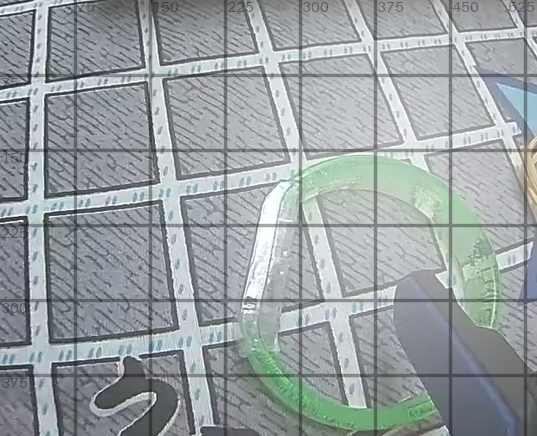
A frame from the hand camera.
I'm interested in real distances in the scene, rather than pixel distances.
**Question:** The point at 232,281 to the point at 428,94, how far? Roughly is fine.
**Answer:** 9cm

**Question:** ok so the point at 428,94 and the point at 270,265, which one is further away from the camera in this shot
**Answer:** The point at 428,94

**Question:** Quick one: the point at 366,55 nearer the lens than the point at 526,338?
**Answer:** No

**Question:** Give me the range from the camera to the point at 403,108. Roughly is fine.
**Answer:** 17cm

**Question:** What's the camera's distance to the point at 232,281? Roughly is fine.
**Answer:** 14cm

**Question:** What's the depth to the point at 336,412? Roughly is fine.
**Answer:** 12cm

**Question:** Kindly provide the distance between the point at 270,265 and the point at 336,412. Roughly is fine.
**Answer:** 4cm

